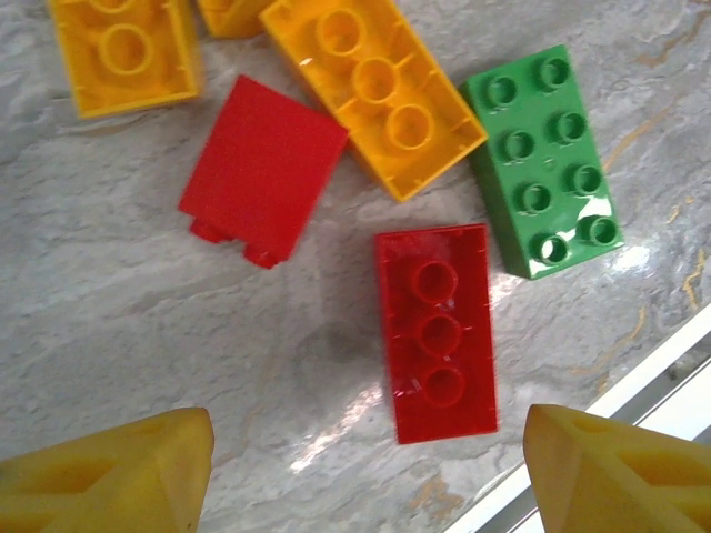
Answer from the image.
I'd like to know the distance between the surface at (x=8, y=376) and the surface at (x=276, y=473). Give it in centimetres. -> 9.5
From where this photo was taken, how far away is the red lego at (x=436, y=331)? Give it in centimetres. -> 13.2
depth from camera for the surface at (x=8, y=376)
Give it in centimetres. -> 14.3
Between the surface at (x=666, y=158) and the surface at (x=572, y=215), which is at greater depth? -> surface at (x=666, y=158)
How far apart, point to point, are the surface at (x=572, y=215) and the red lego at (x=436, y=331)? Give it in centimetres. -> 5.4
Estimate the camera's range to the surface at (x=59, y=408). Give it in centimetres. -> 14.5
